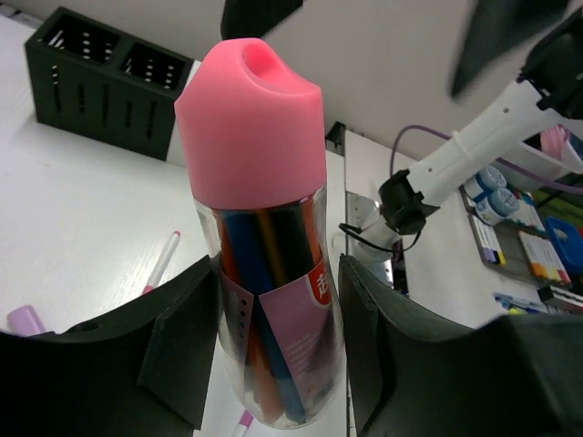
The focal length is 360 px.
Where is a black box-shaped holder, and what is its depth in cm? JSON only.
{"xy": [106, 86], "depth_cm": 46.9}
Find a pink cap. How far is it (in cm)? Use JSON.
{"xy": [250, 117], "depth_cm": 8.9}
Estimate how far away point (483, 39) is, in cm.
10.7
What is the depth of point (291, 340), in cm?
12.0
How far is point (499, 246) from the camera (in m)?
0.821
